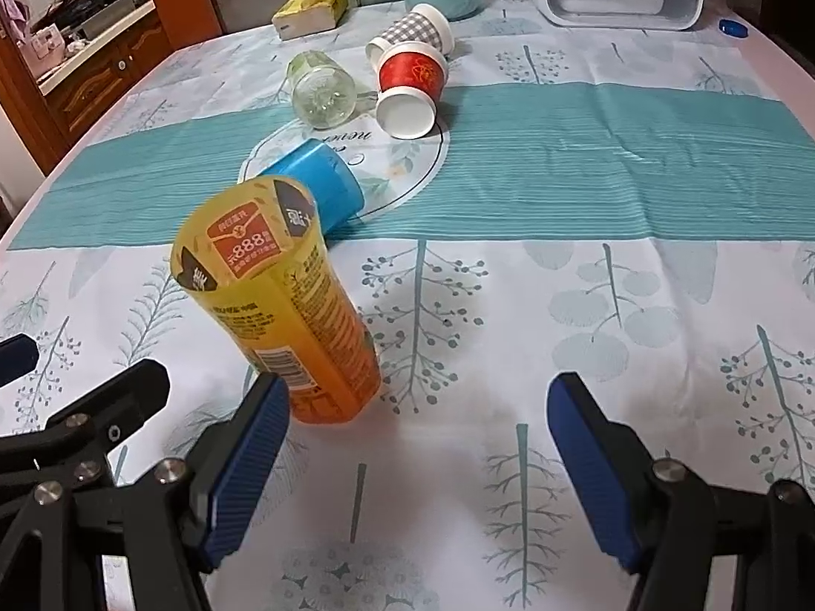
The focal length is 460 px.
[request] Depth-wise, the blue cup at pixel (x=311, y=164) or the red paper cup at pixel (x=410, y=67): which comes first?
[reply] blue cup
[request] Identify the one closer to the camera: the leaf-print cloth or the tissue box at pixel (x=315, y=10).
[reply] leaf-print cloth
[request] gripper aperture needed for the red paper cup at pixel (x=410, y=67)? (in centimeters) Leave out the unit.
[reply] 5.3
